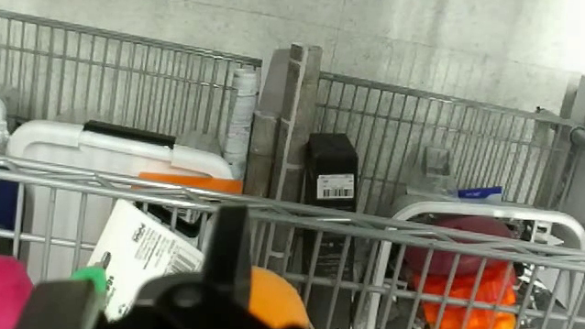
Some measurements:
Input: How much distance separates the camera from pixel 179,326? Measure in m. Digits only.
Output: 0.106
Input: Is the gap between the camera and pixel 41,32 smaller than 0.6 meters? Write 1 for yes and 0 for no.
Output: 0
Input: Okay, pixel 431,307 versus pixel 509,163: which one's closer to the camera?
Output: pixel 431,307
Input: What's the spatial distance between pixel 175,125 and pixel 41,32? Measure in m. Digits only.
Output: 0.256
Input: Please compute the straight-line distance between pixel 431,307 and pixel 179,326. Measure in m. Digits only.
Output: 0.841
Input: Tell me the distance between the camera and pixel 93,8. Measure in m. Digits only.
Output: 1.118
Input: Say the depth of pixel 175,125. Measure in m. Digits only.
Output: 1.136
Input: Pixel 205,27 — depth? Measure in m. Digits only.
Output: 1.129
